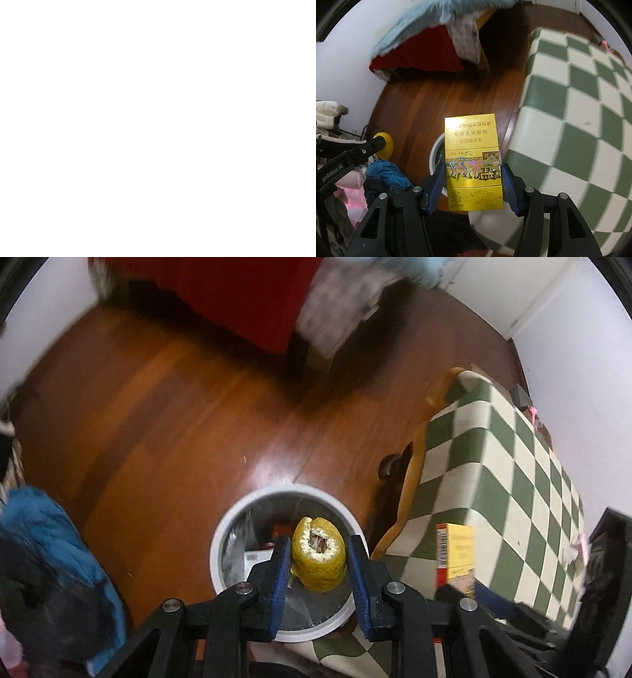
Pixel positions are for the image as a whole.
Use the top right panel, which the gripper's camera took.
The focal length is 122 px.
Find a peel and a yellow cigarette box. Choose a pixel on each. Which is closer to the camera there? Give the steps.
Peel: at (386, 146), depth ≈ 14.5 cm
Yellow cigarette box: at (472, 158), depth ≈ 11.3 cm
Depths: 11.3 < 14.5
Closer: yellow cigarette box
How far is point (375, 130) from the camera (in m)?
1.183
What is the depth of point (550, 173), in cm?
14.2
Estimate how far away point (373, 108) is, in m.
1.269
